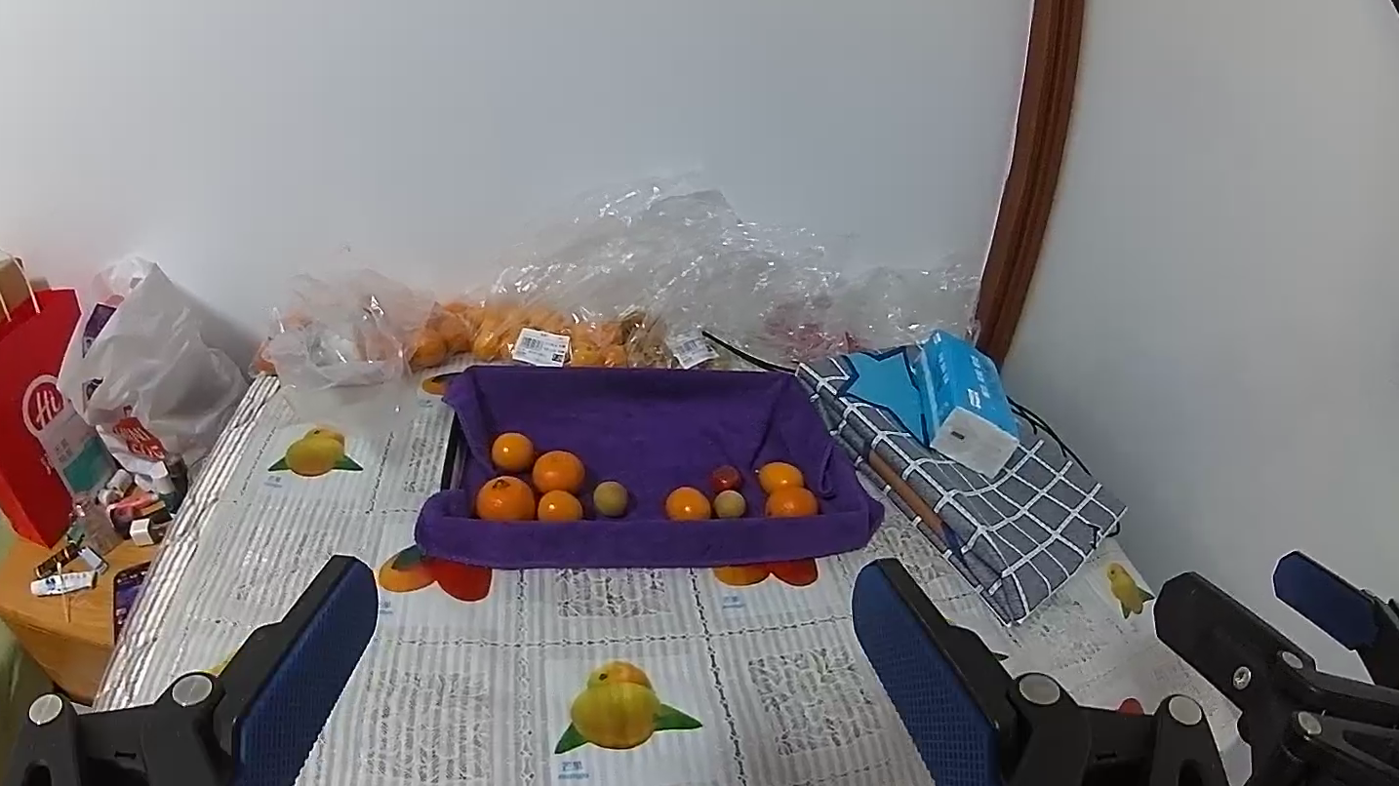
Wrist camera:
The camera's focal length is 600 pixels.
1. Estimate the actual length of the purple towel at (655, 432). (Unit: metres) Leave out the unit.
0.327
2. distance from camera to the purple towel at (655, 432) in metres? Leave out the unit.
0.555
